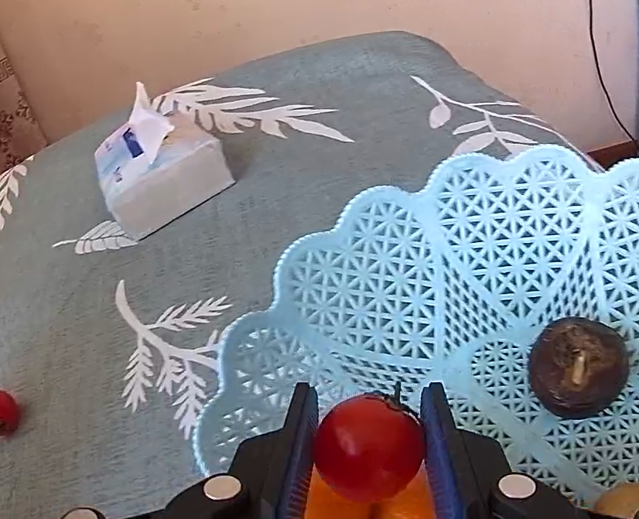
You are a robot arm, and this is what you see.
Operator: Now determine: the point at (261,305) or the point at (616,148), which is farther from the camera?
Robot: The point at (616,148).
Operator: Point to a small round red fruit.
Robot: (368,448)
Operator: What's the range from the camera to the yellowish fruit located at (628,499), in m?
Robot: About 0.108 meters.
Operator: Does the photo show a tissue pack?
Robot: Yes.
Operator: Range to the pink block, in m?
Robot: Not in this picture.
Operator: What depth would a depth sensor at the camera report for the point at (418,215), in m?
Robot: About 0.205 meters.
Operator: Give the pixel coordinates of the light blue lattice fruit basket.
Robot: (525,237)
